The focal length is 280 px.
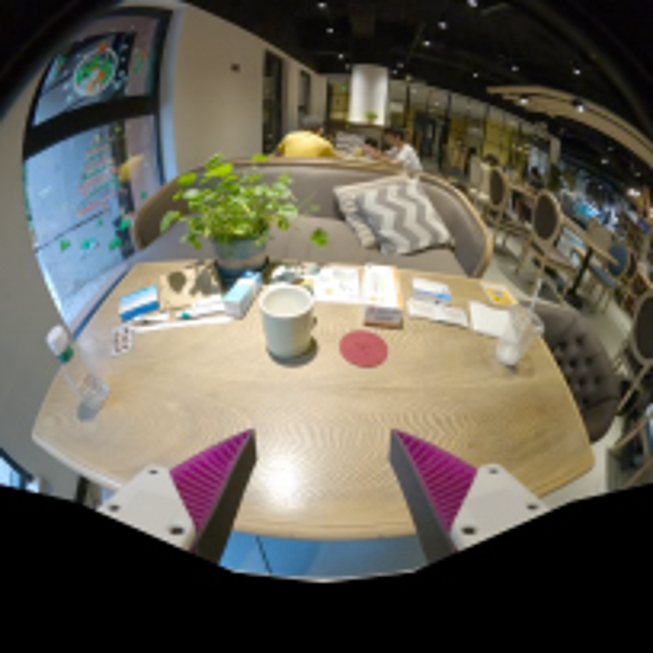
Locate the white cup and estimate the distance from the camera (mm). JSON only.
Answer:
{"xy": [289, 321], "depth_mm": 415}

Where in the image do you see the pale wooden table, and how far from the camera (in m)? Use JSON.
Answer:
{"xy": [286, 420], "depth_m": 0.389}

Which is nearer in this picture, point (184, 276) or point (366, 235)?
point (184, 276)

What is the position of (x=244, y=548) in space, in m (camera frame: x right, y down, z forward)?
(-0.283, 0.776, 0.705)

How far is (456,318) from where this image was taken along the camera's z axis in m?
0.584

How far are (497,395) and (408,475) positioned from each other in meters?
0.427

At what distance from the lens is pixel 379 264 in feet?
3.860

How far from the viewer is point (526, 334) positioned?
1.411ft

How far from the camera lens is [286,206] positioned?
54.2 centimetres

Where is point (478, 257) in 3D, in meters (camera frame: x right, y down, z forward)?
(0.699, -0.317, 1.125)

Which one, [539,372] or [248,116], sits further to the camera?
[248,116]

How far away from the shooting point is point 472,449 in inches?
14.01

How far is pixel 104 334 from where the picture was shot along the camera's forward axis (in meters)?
0.486

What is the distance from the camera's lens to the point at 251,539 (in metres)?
0.738

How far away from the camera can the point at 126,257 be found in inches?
52.72

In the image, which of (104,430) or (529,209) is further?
(529,209)

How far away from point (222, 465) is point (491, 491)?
113 mm

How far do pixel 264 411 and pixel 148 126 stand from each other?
1.930m

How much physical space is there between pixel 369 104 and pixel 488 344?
204.12 inches
